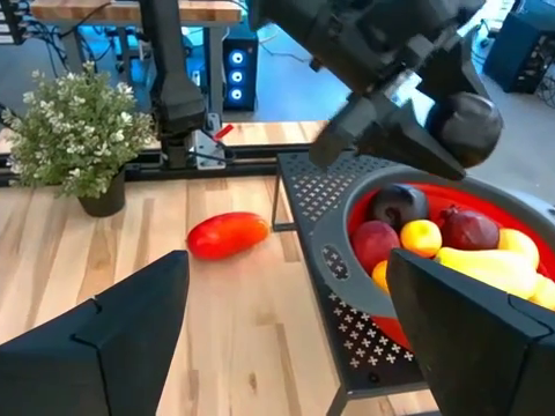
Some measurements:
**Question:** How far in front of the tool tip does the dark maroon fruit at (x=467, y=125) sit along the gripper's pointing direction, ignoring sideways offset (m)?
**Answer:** 0.173 m

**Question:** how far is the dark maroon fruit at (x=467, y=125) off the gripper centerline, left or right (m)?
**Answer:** 0.136 m to the right

